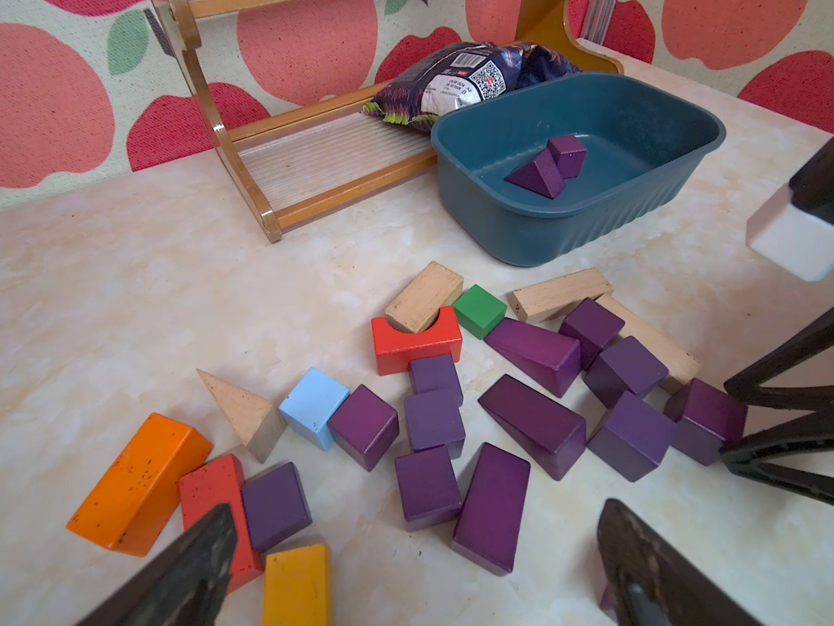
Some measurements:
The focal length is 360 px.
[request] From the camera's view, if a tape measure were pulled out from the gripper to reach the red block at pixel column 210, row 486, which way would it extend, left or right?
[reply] Left
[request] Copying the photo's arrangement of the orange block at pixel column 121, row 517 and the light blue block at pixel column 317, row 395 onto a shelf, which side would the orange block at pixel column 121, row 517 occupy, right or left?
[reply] Left
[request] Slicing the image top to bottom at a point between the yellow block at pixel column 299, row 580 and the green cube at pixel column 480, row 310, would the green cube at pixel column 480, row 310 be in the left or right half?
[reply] Right
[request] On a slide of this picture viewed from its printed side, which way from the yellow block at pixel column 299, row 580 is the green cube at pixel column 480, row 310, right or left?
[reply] Right
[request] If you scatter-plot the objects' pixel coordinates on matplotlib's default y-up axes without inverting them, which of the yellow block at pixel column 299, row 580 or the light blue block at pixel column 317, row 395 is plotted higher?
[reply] The yellow block
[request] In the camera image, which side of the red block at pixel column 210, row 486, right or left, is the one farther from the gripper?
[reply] Left
